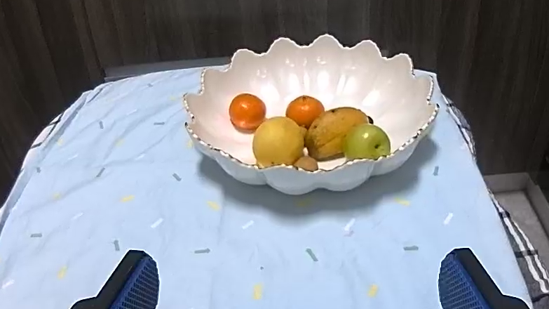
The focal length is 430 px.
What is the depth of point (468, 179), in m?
0.426
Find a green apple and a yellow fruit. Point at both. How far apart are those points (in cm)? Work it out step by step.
Green apple: pixel (367, 142), depth ≈ 42.8 cm
Yellow fruit: pixel (278, 142), depth ≈ 43.3 cm
Difference in the image plane ≈ 8.9 cm
Depth difference = 43.3 − 42.8 = 0.5 cm
Straight-line distance = √(difference in the image plane² + depth difference²) = √(8.9² + 0.5²) = 8.9 cm
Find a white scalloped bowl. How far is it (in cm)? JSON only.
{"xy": [366, 75], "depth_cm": 56.0}
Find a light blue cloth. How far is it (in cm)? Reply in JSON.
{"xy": [264, 300], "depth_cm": 33.7}
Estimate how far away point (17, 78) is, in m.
0.829
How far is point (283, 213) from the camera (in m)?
0.419
